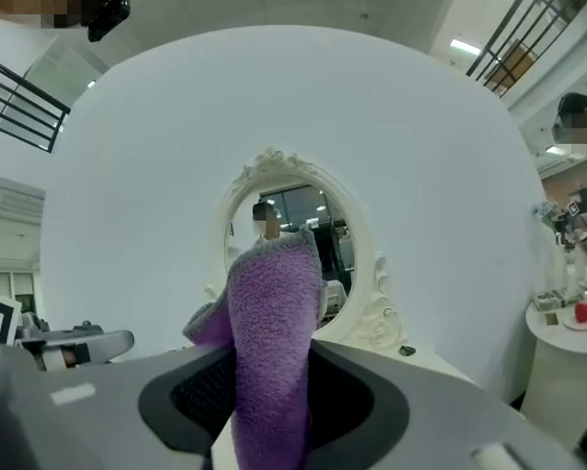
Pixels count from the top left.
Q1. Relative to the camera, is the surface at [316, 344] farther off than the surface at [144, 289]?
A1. no

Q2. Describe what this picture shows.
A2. A gripper holds a purple cloth with a grey edge in front of an ornate white-framed mirror, with a white wall behind and parts of a bright room at the sides.

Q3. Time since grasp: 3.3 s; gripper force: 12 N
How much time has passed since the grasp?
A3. 3.3 s have passed since the grasp.

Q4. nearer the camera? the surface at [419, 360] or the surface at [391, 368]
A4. the surface at [391, 368]

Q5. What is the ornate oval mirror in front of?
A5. A plain white wall.

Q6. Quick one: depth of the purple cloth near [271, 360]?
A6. about 7.8 cm

